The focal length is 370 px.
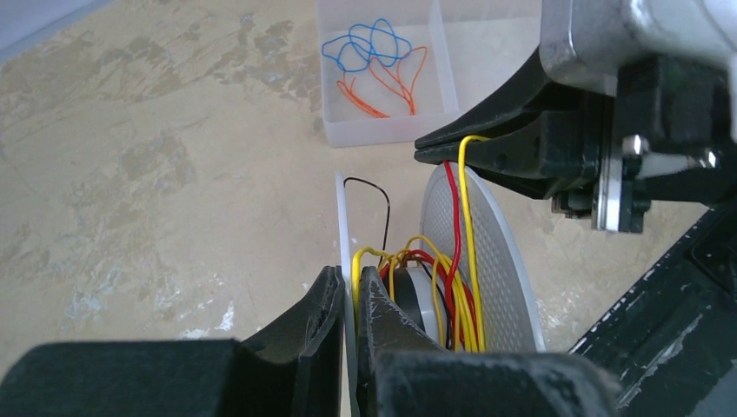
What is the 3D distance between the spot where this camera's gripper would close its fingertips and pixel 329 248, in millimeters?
264

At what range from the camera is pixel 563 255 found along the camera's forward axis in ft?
1.342

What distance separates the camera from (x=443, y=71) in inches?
17.50

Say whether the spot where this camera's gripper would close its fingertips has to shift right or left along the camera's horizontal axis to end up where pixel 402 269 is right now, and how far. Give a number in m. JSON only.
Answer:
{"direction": "right", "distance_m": 0.024}

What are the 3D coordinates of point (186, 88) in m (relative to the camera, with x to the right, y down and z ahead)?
(-0.235, -0.155, 0.464)

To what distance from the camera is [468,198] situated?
0.182 meters

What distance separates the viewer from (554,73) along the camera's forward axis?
0.087 meters

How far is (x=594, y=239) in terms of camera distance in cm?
41.4

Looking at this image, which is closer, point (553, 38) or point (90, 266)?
point (553, 38)

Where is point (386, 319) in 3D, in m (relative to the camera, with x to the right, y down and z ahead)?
(0.003, 0.026, 0.089)

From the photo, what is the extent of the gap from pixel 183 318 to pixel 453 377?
0.421 metres

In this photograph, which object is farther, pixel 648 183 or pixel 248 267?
pixel 248 267

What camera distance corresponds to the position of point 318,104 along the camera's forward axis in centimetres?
45.9

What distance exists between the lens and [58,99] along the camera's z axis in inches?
18.05

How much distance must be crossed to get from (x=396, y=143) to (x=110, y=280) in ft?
1.145

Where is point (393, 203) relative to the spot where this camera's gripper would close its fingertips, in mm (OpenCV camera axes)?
(29, -34, 276)

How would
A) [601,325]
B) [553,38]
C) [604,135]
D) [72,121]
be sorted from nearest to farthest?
[553,38]
[604,135]
[601,325]
[72,121]

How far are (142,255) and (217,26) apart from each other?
12.21 inches

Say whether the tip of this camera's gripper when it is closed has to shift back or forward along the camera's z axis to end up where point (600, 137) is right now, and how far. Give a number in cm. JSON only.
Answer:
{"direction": "back", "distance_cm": 2.8}

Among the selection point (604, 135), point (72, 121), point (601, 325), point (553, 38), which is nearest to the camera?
point (553, 38)

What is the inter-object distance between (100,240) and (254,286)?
0.182m

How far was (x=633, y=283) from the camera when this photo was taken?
1.315ft

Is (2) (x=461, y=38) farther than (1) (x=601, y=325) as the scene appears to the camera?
Yes

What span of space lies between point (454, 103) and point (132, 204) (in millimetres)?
380

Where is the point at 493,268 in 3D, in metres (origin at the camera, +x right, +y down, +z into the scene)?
(0.051, 0.024, 0.160)

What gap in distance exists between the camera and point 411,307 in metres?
0.191

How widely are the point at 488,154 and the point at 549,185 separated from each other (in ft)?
0.110
